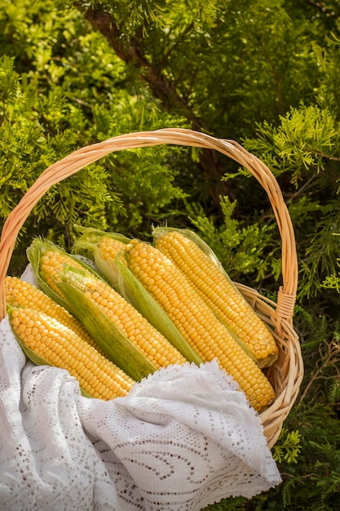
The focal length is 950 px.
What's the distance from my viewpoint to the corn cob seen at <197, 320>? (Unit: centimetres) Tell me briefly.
The distance between the lens and the corn cob seen at <197, 320> is 94.8 cm.

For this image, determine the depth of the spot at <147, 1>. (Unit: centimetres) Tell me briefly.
The spot at <147, 1> sits 105.2 cm from the camera.

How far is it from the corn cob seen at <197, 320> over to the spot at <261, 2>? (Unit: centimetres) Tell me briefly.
distance from the corn cob seen at <197, 320> to the spot at <261, 2> is roughly 42.7 cm

